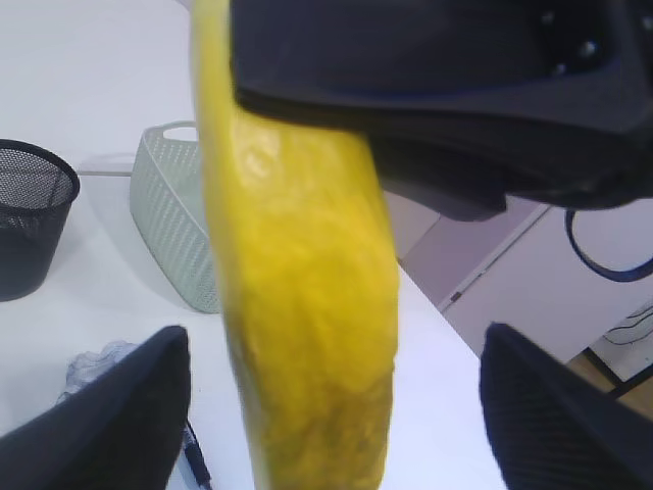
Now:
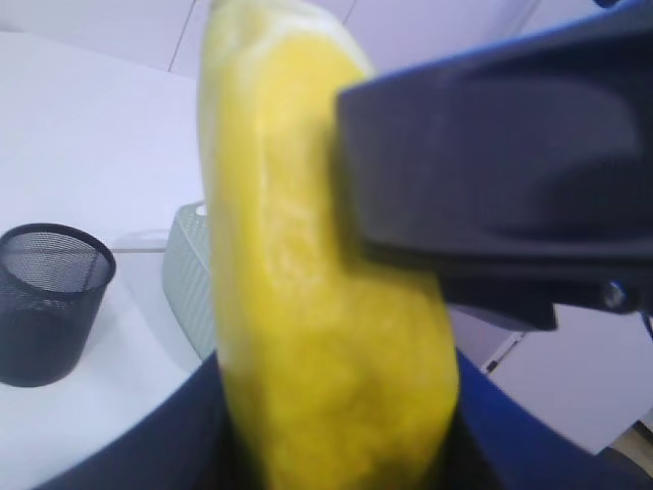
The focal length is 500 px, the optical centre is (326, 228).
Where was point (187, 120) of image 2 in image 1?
[154, 40]
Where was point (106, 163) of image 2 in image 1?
[68, 82]
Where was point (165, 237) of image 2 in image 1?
[132, 160]
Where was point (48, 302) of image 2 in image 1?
[12, 221]
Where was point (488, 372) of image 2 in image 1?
[451, 302]
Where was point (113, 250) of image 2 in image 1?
[79, 171]
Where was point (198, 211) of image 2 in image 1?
[165, 135]
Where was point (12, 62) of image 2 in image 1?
out of view
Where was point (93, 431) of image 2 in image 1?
[63, 343]
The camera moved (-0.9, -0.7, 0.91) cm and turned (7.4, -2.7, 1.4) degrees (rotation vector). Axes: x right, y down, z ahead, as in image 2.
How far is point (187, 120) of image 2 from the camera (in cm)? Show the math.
Same point in image 1: (154, 40)
Lens distortion: small
With the camera's turn undone = (154, 40) rotated by (-7.4, 2.7, -1.4) degrees = (182, 117)
Disparity in x = 182 - 187 = -5 px, too small to triangulate
Estimated depth ≈ 94.0 cm
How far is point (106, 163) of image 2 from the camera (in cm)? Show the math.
Same point in image 1: (68, 82)
Lens distortion: small
With the camera's turn undone = (68, 82) rotated by (-7.4, 2.7, -1.4) degrees = (101, 158)
Disparity in x = 101 - 106 = -5 px, too small to triangulate
Estimated depth ≈ 69.5 cm
